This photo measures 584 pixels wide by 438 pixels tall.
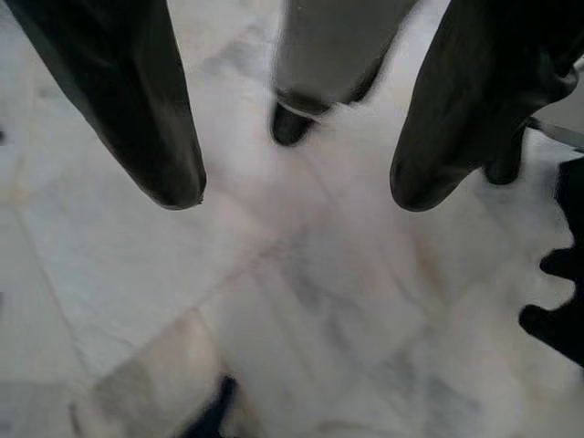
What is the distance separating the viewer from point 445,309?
0.603 meters

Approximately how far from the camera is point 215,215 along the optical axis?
1.920 ft

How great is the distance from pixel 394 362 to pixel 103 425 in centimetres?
48.1

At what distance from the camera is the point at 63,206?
575 mm

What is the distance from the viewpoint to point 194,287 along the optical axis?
22.93 inches

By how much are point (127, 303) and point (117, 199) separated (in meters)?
0.167

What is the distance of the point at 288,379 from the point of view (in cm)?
58.8

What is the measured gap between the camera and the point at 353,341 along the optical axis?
0.594 meters

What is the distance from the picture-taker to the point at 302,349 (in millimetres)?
590

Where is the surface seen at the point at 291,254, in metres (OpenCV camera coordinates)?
(-0.001, 0.046, 0.592)

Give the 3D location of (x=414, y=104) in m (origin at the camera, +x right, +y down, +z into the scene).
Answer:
(0.027, -0.027, 0.080)

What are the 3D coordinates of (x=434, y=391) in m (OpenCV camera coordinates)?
(0.239, 0.277, 0.601)

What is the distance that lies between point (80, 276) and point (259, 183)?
321 millimetres

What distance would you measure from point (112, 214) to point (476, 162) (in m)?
0.600

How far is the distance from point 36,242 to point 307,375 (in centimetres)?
48.6

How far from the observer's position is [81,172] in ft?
1.896

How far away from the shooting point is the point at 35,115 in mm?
577

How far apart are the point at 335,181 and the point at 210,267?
0.247 meters
